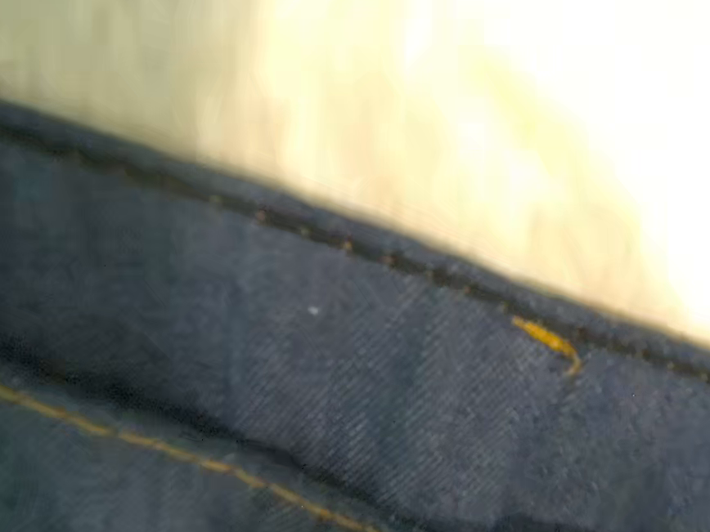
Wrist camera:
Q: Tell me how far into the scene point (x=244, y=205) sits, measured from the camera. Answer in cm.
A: Approximately 7.3cm.
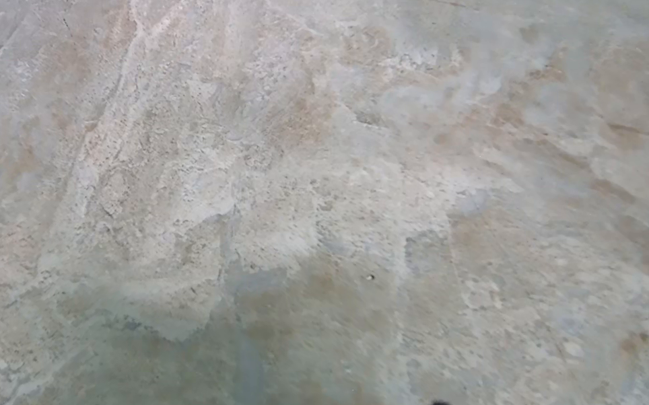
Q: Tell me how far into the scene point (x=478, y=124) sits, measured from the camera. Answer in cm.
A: Approximately 23.7cm.
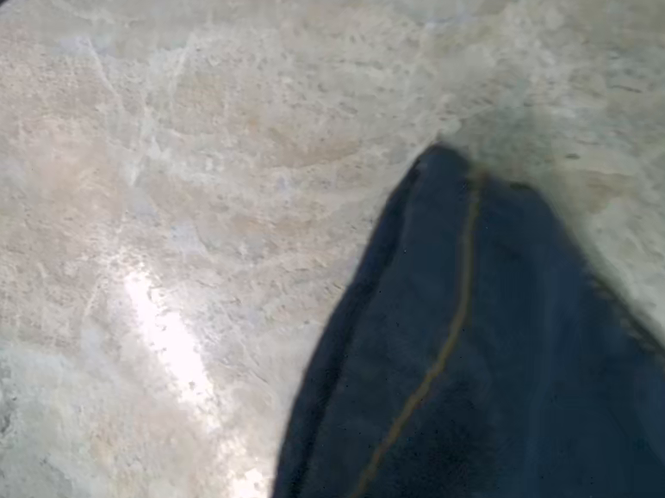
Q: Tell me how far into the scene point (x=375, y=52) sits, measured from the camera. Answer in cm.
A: Approximately 17.2cm.
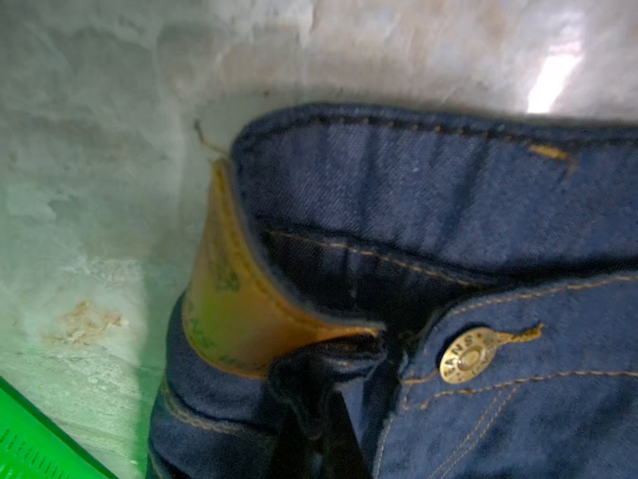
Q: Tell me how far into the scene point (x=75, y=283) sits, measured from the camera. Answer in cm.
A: Approximately 10.6cm.
